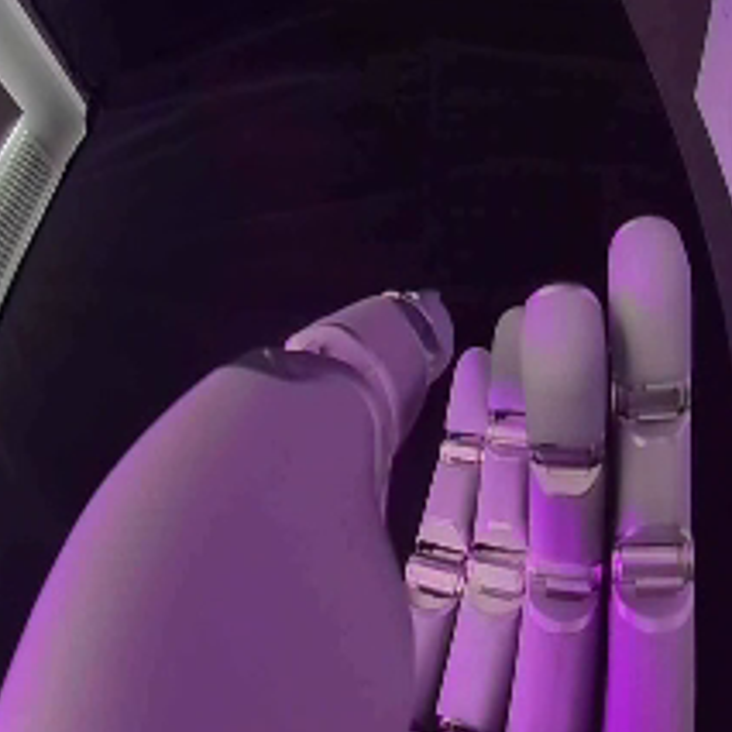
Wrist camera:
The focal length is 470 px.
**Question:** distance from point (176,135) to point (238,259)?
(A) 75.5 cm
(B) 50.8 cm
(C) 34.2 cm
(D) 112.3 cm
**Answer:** B

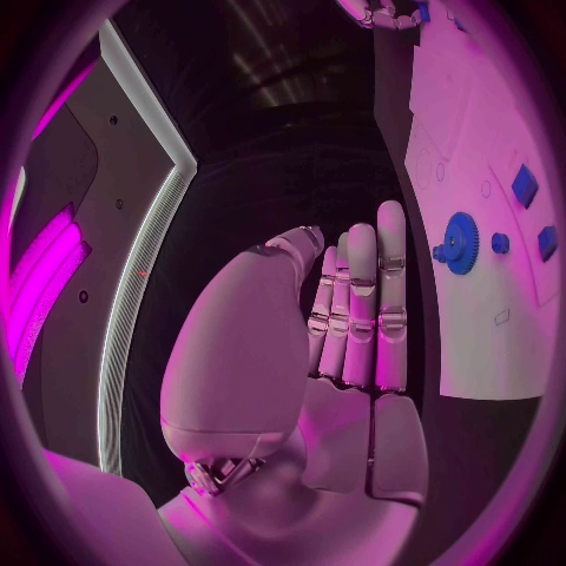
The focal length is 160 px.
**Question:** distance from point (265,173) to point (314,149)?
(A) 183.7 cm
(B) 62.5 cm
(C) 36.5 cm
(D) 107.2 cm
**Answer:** C

